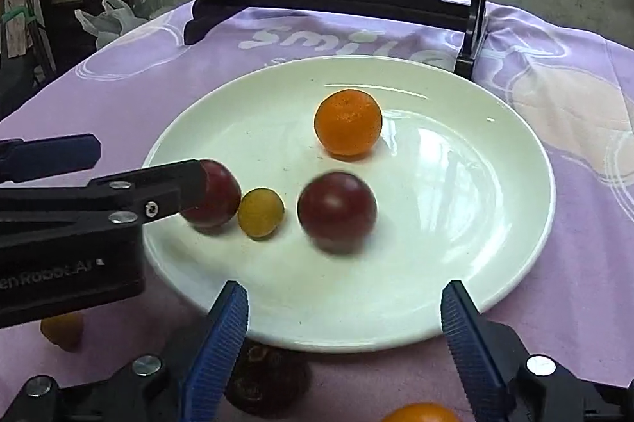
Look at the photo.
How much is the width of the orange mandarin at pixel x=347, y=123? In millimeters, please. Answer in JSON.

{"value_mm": 46}

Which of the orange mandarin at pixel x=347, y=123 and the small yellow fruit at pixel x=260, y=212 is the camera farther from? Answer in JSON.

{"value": "orange mandarin"}

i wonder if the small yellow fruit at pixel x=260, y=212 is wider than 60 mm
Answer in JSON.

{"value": false}

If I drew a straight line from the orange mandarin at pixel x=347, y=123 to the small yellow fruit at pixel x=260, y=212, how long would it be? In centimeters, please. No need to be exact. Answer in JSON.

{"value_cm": 8}

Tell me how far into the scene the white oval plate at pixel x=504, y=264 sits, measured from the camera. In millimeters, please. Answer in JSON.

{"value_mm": 183}

